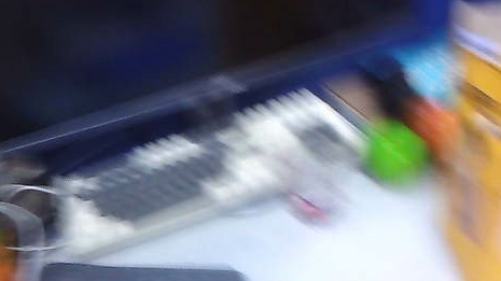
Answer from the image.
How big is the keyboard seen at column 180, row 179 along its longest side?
My estimate is 0.454 m.

